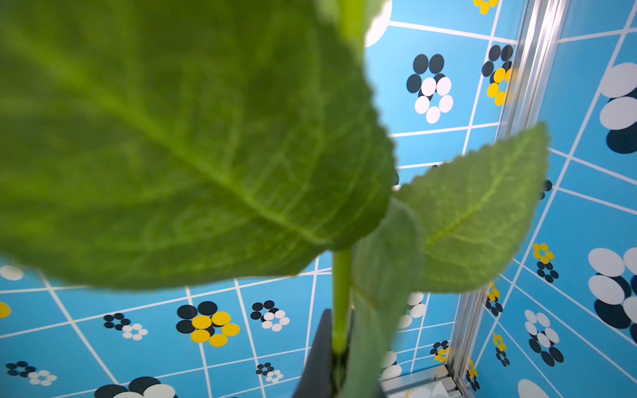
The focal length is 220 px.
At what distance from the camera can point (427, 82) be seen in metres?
0.34

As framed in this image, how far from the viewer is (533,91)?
34.1 cm

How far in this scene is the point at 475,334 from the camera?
21.63 inches

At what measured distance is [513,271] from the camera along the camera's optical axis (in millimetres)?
431

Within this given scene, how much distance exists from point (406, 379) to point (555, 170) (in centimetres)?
56.7

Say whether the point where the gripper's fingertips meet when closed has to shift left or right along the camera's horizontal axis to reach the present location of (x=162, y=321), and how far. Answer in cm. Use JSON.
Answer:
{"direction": "left", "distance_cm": 30.8}

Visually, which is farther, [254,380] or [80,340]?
[254,380]

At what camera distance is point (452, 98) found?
0.35m

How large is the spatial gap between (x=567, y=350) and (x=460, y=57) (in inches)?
18.41

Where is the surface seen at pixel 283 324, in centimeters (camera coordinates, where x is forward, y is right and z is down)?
(46.9, -9.9, 25.6)

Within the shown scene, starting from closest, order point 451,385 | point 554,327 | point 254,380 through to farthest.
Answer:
1. point 554,327
2. point 254,380
3. point 451,385

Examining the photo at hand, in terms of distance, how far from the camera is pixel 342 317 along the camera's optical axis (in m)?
0.07

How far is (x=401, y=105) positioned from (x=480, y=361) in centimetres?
61.2

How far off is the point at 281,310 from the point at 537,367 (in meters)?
0.49

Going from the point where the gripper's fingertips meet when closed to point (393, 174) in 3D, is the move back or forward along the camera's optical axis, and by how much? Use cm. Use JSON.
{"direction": "back", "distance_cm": 3.8}

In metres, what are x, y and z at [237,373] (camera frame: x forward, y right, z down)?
(0.492, -0.207, 0.370)

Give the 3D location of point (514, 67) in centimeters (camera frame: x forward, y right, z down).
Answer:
(35.0, 28.9, -18.7)

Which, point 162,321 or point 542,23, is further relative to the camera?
point 162,321

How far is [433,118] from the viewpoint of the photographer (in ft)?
1.18

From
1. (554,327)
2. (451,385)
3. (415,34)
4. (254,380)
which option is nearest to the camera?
(415,34)

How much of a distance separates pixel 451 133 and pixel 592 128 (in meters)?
0.17

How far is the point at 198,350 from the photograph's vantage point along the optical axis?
447 millimetres

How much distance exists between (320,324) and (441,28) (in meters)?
0.39

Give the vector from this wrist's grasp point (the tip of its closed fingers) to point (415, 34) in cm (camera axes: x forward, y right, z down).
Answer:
(21.6, 11.7, -25.9)

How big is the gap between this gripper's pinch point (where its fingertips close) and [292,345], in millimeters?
487

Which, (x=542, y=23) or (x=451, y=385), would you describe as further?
(x=451, y=385)

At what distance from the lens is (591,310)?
1.046 feet
